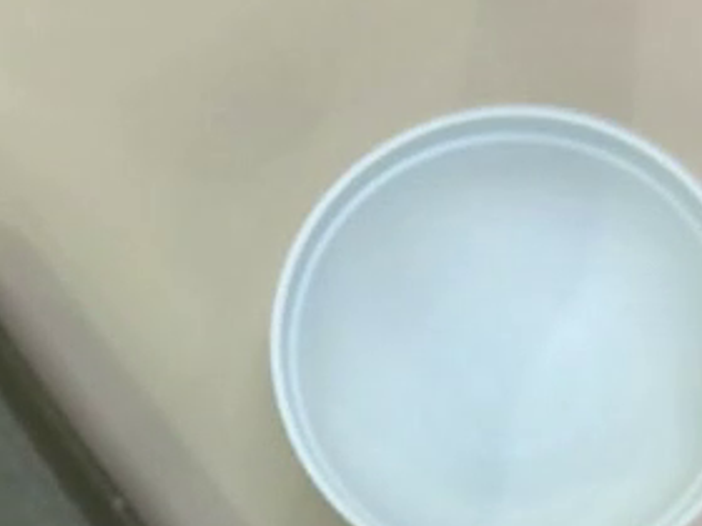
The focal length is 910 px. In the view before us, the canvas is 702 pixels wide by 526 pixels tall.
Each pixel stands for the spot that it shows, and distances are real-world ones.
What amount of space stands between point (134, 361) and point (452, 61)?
0.434 ft

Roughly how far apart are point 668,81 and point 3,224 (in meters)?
0.21

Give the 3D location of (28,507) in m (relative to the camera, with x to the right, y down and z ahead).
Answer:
(-0.093, 0.069, 0.243)

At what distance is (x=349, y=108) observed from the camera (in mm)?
275

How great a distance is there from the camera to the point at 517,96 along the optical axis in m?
0.27

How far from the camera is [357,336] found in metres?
0.23

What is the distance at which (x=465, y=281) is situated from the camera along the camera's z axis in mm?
248

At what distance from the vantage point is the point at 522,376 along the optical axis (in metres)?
0.24

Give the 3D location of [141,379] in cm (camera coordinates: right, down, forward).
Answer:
(-6.0, 3.3, 25.5)

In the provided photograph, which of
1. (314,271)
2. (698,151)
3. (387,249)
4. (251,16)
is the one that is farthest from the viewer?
(251,16)

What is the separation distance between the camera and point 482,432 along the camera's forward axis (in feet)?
0.78

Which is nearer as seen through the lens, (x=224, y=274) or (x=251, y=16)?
(x=224, y=274)

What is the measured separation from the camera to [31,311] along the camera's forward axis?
26.6 cm

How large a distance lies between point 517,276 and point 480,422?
1.61 inches

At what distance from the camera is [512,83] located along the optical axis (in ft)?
0.89

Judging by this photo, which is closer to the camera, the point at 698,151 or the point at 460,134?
the point at 460,134

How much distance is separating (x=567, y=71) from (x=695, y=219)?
83mm

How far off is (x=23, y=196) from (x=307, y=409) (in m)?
0.13

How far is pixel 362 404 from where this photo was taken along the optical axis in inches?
9.23

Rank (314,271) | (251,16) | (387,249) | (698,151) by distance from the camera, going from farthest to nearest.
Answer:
(251,16), (698,151), (387,249), (314,271)

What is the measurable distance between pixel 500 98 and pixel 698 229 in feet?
0.28

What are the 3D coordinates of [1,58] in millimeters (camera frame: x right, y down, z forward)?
(-121, -74, 299)
